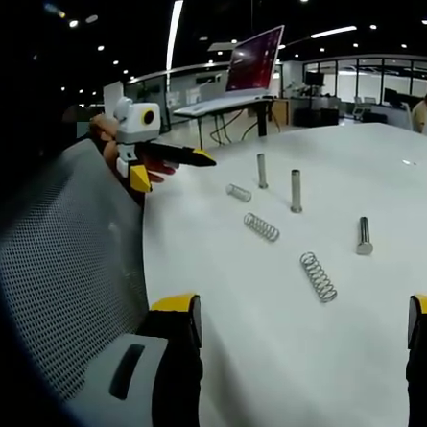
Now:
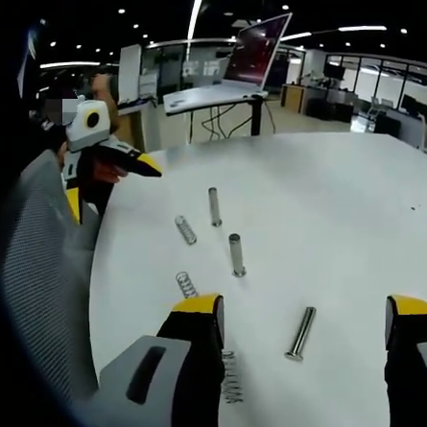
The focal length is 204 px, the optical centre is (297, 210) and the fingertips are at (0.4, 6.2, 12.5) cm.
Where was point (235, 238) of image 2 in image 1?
[296, 173]
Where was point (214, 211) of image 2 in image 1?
[261, 176]
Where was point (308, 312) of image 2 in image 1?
[362, 219]
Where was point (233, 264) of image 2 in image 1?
[292, 200]
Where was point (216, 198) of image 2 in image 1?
[264, 162]
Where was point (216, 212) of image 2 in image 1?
[263, 177]
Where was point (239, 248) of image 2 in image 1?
[298, 181]
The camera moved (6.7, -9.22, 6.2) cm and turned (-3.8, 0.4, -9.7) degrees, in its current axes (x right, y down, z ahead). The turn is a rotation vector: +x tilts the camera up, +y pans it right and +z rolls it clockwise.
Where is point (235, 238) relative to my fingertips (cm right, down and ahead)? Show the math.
Match in image 1: (296, 173)
Lens distortion: small
Without the rotation = (296, 173) rotated by (3.8, -0.4, 9.7) degrees = (302, 159)
Shift in y = 159 − 238 = -79 px
Pixels from centre = 159 − 210 = -51 px
Depth = (focal length × move down − pixels from centre × move ahead) ÷ shift = (204 × (-9.22) − (-51) × 6.2) ÷ (-79) = (-1880.88 − (-316.2)) ÷ (-79) = -1564.68 ÷ (-79) = 19.8 cm
Right of the camera ≈ -6.2 cm
Down from the camera ≈ 2.8 cm
Offset = (right, down, depth) − fingertips = (-6.2, 2.8, 19.8) − (0.4, 6.2, 12.5) = (-6.6, -3.4, 7.3) cm
Between the fingers? no
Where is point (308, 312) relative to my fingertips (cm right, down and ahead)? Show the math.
Match in image 1: (362, 219)
Lens distortion: too large to triangulate
Depth ≈ 18.8 cm
Right of the camera ≈ 1.1 cm
Down from the camera ≈ 10.3 cm
Offset = (right, down, depth) − fingertips = (1.1, 10.3, 18.8) − (0.4, 6.2, 12.5) = (0.7, 4.1, 6.3) cm
Between the fingers? no
